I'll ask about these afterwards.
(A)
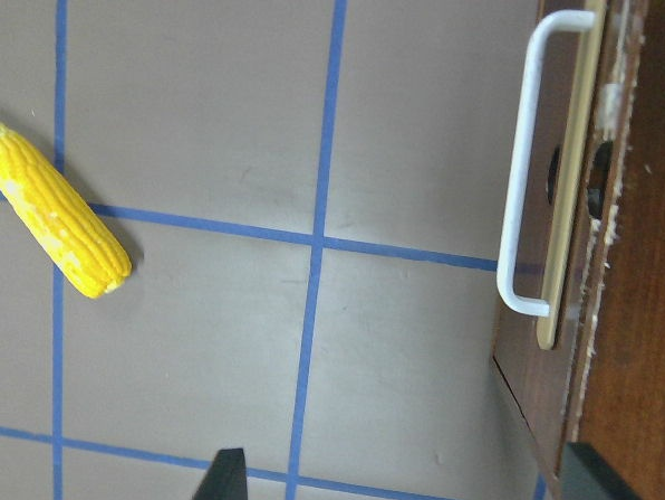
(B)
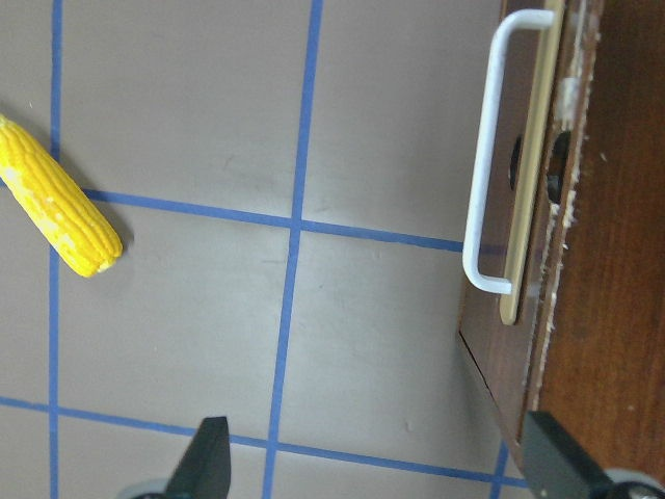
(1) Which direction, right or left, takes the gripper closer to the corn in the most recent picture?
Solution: left
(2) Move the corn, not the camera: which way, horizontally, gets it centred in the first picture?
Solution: right
